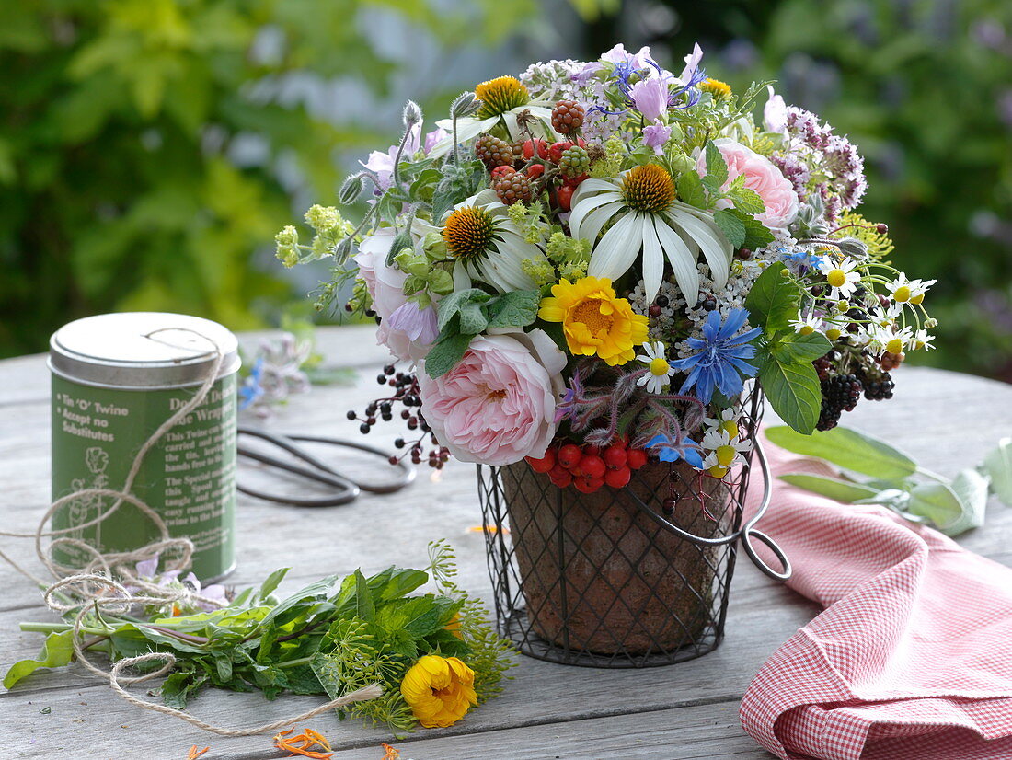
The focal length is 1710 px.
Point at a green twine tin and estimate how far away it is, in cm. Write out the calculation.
Pixel: (124, 417)
Opposite edges: (122, 314), (198, 577)
Apparent size = sqrt((198 - 122)^2 + (577 - 314)^2) = 274 px
Real size ≈ 14.4 cm
Depth = focal length * real size / apparent size = 1710 * 14.4 / 274 = 89.9 cm
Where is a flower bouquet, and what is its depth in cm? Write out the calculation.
Pixel: (616, 324)
Opposite edges: (586, 66), (651, 652)
Apparent size = sqrt((651 - 586)^2 + (652 - 66)^2) = 590 px
Real size ≈ 27.2 cm
Depth = focal length * real size / apparent size = 1710 * 27.2 / 590 = 78.8 cm
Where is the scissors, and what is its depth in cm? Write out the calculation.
Pixel: (316, 468)
Opposite edges: (238, 453), (414, 478)
Apparent size = sqrt((414 - 238)^2 + (478 - 453)^2) = 178 px
Real size ≈ 11.5 cm
Depth = focal length * real size / apparent size = 1710 * 11.5 / 178 = 110.5 cm
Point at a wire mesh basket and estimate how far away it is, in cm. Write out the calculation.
Pixel: (620, 558)
Opposite edges: (493, 586), (763, 535)
Apparent size = sqrt((763 - 493)^2 + (586 - 535)^2) = 275 px
Real size ≈ 13.8 cm
Depth = focal length * real size / apparent size = 1710 * 13.8 / 275 = 85.8 cm
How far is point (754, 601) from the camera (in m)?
0.947
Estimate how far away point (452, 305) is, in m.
0.761
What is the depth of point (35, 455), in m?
1.124
